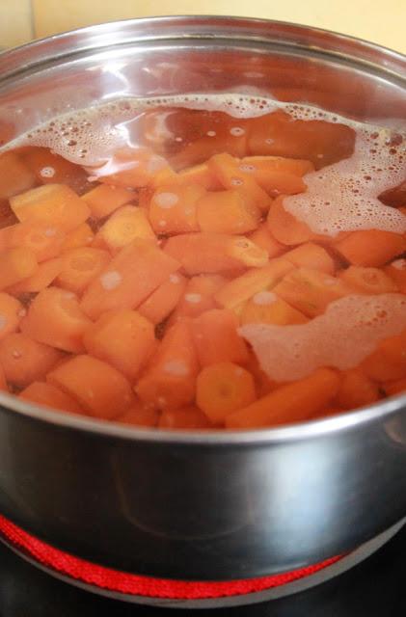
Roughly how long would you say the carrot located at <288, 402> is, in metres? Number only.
0.050
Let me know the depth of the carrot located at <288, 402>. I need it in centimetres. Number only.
46.0
